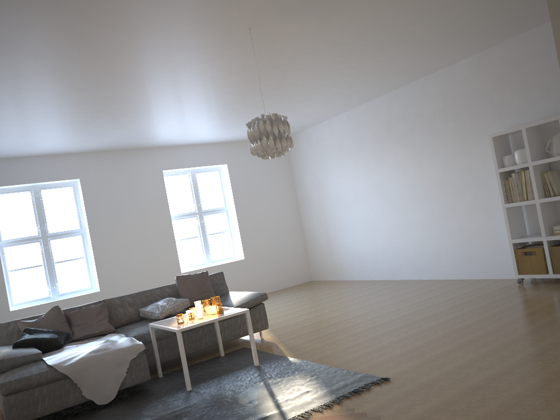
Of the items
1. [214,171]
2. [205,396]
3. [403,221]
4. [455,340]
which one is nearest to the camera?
[205,396]

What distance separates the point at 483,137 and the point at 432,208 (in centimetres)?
123

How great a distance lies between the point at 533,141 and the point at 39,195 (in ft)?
21.7

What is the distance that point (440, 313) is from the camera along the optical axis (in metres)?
5.06

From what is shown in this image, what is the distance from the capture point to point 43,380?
3.74 m

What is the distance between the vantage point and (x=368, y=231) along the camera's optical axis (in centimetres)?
812

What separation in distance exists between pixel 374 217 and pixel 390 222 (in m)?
0.34

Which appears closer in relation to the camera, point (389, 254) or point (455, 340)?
point (455, 340)

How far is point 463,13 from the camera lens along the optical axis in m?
4.64

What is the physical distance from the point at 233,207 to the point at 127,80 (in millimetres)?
4346

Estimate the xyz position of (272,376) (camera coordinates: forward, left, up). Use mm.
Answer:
(3939, 56, -1324)

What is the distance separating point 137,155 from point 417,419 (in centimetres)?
645

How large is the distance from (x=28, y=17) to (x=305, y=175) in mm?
6455

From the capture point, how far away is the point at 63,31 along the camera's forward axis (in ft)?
11.5

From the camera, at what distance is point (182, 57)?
4429 millimetres

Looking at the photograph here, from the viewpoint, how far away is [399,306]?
5722 millimetres

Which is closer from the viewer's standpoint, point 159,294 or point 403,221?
point 159,294

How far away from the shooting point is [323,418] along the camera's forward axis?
2.95 m

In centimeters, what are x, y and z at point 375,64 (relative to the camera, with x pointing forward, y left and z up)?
(578, -110, 167)

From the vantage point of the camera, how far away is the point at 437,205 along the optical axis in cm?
691

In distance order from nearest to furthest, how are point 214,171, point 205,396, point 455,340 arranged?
point 205,396 → point 455,340 → point 214,171

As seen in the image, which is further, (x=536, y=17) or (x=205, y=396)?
(x=536, y=17)

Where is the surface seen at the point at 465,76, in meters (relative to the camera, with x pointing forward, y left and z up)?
(6.30, -2.32, 1.67)
